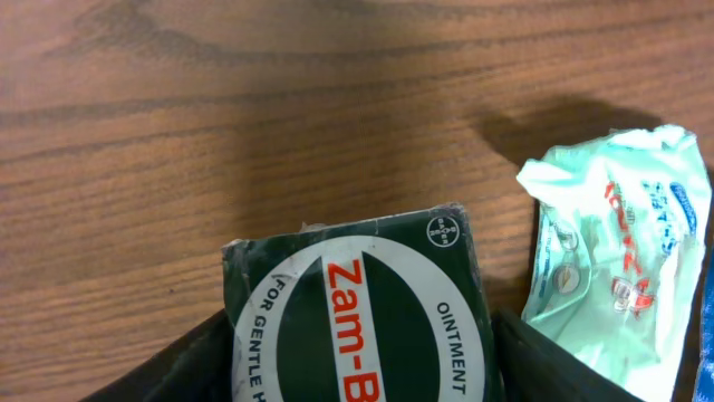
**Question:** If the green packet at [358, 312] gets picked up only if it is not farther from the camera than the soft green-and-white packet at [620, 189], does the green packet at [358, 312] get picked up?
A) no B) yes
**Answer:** B) yes

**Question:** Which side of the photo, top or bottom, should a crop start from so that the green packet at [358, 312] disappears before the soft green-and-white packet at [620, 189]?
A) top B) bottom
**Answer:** B) bottom

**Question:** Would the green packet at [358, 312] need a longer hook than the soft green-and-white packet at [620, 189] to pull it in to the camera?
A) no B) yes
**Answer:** A) no

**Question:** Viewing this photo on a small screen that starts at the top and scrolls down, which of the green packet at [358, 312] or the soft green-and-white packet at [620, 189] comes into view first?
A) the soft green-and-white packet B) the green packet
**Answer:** A) the soft green-and-white packet

